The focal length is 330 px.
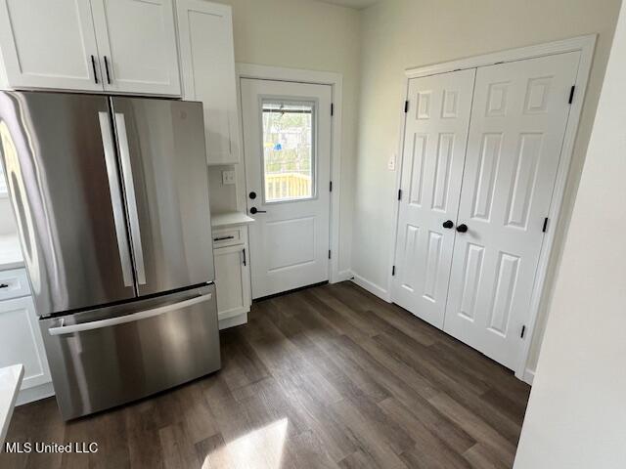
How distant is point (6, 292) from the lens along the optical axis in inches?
69.2

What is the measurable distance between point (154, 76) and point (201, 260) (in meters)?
1.16

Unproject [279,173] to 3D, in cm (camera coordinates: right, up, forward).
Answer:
(-31, 57, 312)

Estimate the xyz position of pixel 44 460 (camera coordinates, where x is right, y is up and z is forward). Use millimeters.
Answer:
(-1339, -1129, 1667)

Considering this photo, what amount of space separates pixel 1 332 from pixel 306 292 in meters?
2.35

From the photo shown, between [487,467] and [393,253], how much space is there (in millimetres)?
1784

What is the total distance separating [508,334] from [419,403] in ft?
2.69

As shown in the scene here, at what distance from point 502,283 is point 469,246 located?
0.34 metres

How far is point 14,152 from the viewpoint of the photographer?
4.94 ft

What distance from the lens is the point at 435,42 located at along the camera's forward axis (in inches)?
97.2

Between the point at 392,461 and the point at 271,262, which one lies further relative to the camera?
the point at 271,262

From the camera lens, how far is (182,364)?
211 centimetres

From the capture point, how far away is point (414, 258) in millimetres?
2949

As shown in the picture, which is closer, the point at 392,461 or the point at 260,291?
the point at 392,461

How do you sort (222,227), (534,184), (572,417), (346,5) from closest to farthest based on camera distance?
1. (572,417)
2. (534,184)
3. (222,227)
4. (346,5)

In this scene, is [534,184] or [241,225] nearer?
[534,184]

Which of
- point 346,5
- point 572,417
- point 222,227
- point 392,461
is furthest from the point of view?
point 346,5

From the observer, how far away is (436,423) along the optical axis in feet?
6.26

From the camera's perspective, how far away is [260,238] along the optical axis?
3.17 m

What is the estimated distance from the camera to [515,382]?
2.23 metres

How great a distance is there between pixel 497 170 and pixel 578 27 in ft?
2.70

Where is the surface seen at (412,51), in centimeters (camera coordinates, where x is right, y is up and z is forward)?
(79, 146, 266)

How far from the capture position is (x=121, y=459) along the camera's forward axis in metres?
1.67
